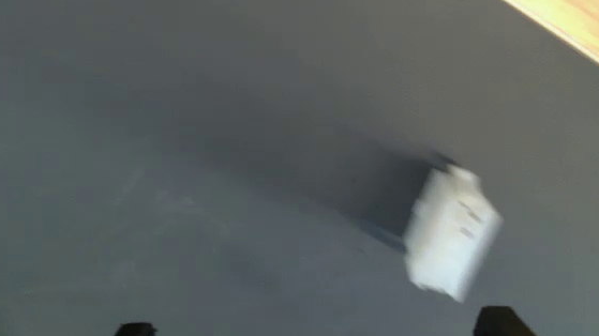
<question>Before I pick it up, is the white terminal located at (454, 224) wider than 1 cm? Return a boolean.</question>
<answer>True</answer>
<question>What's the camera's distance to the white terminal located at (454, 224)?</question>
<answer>16.0 cm.</answer>
